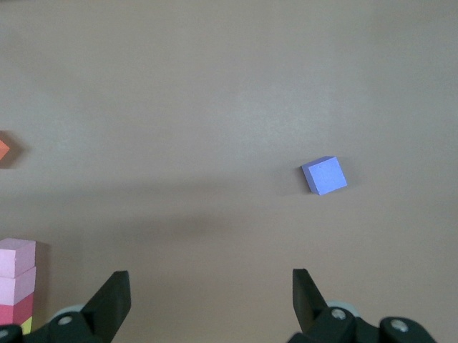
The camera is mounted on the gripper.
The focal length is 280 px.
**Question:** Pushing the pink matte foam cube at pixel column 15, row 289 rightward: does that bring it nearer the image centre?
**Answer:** yes

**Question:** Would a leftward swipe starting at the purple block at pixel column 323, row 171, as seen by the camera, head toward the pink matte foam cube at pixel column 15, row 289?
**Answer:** yes

